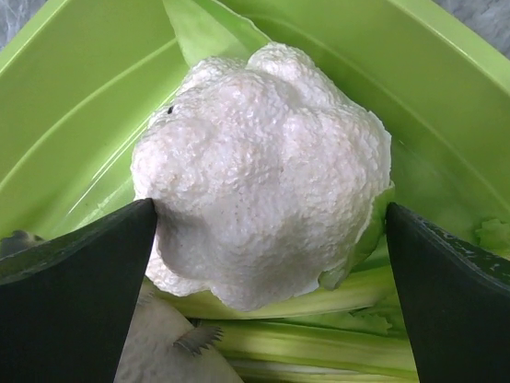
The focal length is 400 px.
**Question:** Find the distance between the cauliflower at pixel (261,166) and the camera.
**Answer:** 0.133 m

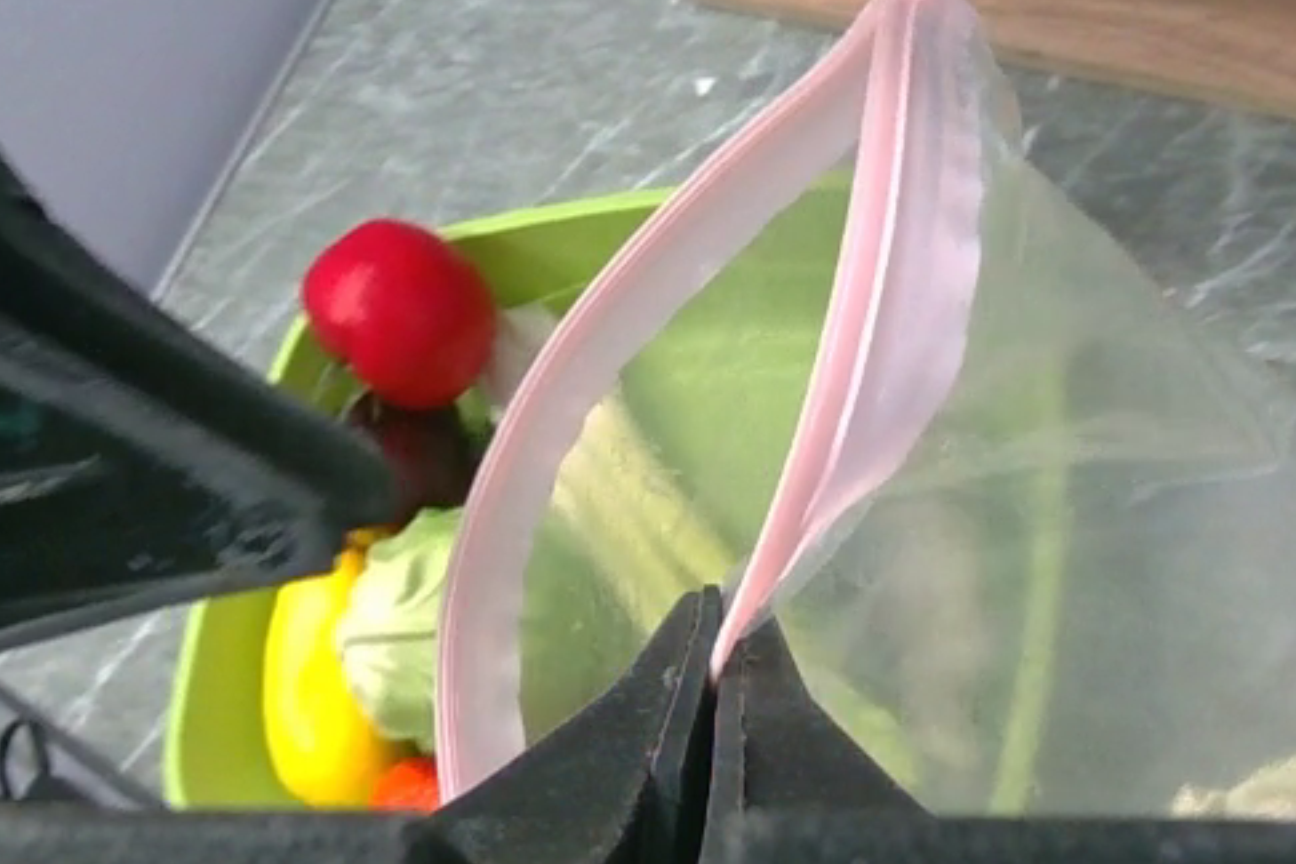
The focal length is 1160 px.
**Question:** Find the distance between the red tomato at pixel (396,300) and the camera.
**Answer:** 0.453 m

